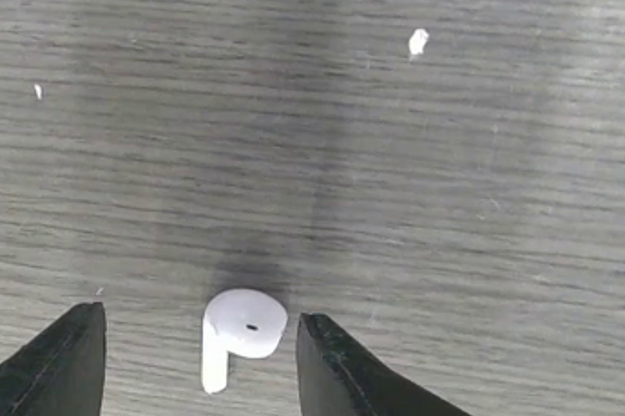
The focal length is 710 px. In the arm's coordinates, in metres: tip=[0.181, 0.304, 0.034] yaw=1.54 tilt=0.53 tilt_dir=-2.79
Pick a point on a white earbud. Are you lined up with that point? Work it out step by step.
White earbud: at (247, 321)
Going straight down, the gripper lands at: (210, 309)
Error right in the picture ≈ 0.009 m
Error up in the picture ≈ -0.002 m
Picture right, in the arm's axes = (cos(yaw), sin(yaw)) = (cos(1.54), sin(1.54)) = (0.031, 1.000)
Picture up, in the arm's axes = (-sin(yaw), cos(yaw)) = (-1.000, 0.031)
Move = error right * picture right + error up * picture up = 0.009 * (0.031, 1.000) + (-0.002) * (-1.000, 0.031) = (0.002, 0.009) m
Target = tip + move = (0.181, 0.304) + (0.002, 0.009) = (0.183, 0.313) m
Distance to move = sqrt(0.002^2 + 0.009^2) = 0.009 m
Lined up (within 0.02 m)? 0.009 < 0.02, so yes
